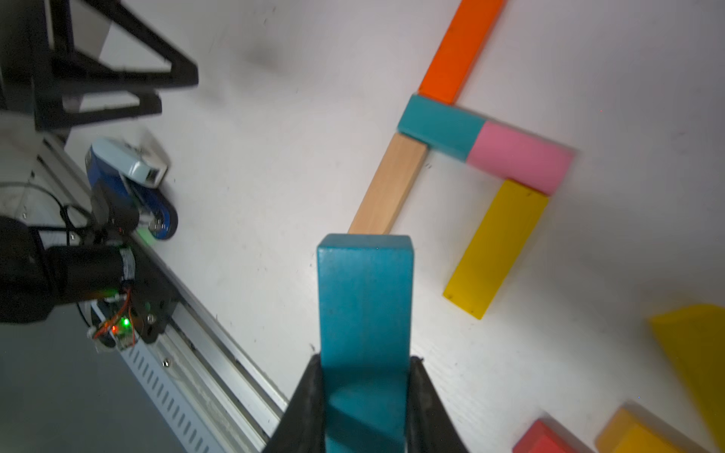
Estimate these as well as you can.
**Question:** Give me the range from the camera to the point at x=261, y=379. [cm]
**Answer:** roughly 24.4 cm

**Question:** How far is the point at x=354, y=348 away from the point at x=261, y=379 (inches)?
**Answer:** roughly 8.3 in

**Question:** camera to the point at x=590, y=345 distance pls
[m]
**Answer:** roughly 0.164 m

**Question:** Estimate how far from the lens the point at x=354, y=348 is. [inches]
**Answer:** roughly 3.2 in

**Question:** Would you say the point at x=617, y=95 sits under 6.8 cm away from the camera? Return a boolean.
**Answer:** false

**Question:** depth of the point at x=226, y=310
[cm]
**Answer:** roughly 26.2 cm

